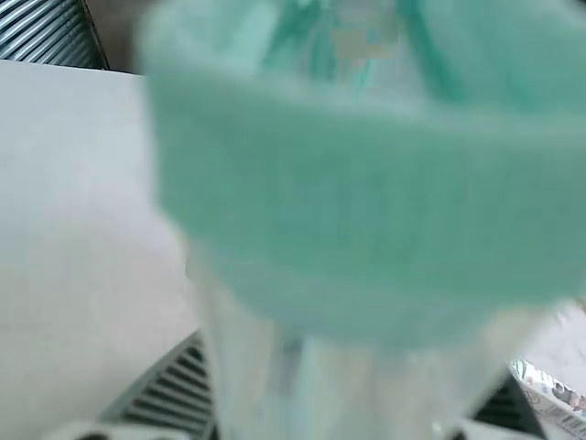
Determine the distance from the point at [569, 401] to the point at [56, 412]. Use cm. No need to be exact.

26 cm

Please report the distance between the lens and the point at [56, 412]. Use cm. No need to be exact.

19 cm

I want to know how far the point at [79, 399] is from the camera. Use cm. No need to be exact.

20 cm

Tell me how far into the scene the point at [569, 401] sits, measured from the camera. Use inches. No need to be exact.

9 in

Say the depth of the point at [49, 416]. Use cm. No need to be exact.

19 cm

